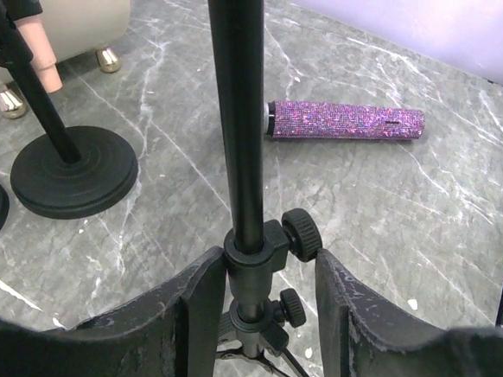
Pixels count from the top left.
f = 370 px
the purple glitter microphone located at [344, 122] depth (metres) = 0.425
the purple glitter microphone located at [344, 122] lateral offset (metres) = right 0.070
